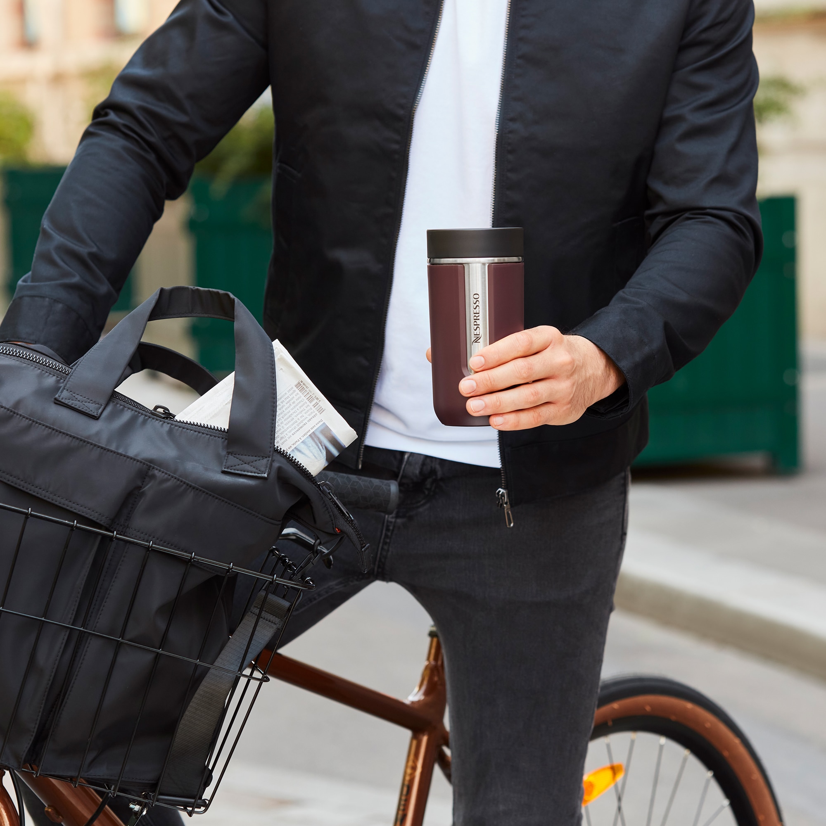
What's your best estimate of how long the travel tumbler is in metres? Approx. 0.16 m.
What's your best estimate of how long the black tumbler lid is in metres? Approx. 0.08 m.
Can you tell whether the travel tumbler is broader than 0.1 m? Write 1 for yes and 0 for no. 0
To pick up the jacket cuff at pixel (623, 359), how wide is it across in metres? Approx. 0.09 m.
